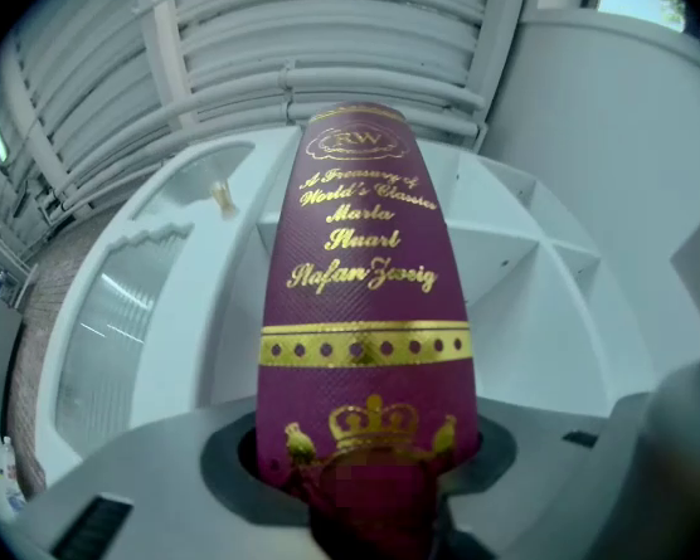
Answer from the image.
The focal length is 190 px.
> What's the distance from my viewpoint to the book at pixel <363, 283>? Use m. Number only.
0.057
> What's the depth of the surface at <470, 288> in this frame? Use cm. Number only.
32.8
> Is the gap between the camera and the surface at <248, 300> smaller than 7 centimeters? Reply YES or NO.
NO
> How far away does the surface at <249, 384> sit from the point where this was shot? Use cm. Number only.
14.8
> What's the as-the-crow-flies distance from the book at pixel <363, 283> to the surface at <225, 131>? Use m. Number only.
1.289
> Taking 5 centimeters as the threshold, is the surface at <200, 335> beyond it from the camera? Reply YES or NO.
YES
